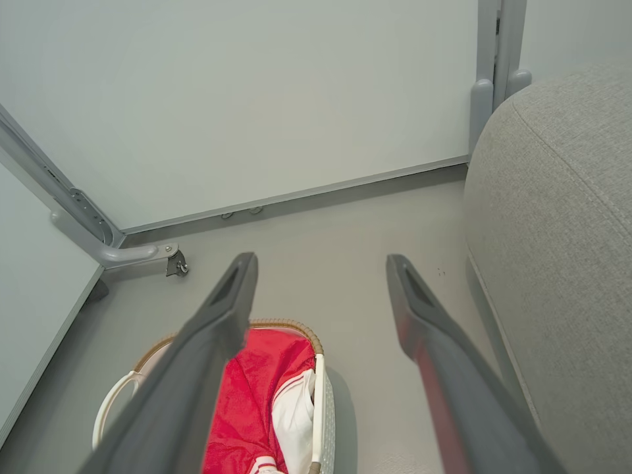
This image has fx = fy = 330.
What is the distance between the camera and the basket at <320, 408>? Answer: 34.1 centimeters.
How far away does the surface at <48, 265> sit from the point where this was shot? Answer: 67.1 centimeters.
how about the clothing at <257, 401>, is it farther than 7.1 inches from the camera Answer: Yes.
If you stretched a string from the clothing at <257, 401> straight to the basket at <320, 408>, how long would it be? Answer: 12.4 centimeters.
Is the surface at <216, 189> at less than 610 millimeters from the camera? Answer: No.
